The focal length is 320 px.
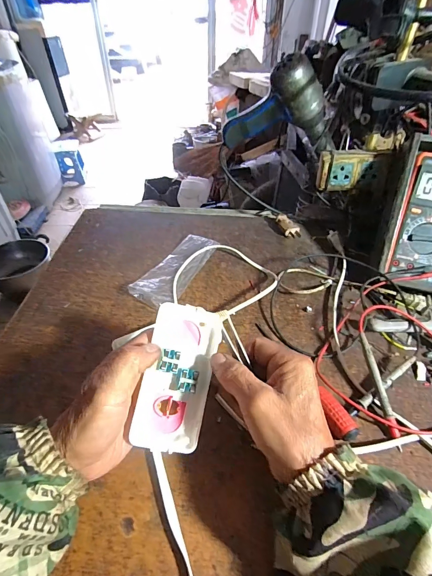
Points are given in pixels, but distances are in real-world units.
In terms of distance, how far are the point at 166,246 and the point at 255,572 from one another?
17.61 inches

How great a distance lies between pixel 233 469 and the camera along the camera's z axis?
0.29 meters

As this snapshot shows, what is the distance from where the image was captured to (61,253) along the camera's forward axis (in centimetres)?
51.6

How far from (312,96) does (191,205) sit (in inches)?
57.60

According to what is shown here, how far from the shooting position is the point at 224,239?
1.884ft

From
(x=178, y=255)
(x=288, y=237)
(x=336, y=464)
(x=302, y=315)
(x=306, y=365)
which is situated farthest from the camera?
(x=288, y=237)

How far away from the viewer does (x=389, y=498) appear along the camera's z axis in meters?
0.20

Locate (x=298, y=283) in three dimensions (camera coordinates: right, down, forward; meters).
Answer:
(0.125, -0.007, 0.503)

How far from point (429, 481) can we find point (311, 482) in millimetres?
169

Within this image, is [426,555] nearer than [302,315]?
Yes

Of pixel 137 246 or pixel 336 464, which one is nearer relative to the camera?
pixel 336 464

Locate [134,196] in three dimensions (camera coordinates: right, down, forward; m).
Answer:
(-0.642, -0.708, 2.563)

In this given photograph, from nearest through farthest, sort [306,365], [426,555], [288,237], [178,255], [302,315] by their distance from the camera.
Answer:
[426,555] → [306,365] → [302,315] → [178,255] → [288,237]

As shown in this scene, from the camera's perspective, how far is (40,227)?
2.01 metres

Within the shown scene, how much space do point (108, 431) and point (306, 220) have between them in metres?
0.54

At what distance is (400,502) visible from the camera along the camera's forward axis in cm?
19.2

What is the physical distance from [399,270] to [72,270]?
0.48 meters

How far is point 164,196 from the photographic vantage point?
2148mm

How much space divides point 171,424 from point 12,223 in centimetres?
193.5

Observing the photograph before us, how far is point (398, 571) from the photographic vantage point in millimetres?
182

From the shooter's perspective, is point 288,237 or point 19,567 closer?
point 19,567

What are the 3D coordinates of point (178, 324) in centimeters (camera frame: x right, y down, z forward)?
(-3.5, 3.4, 29.7)

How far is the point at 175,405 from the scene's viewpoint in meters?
0.29
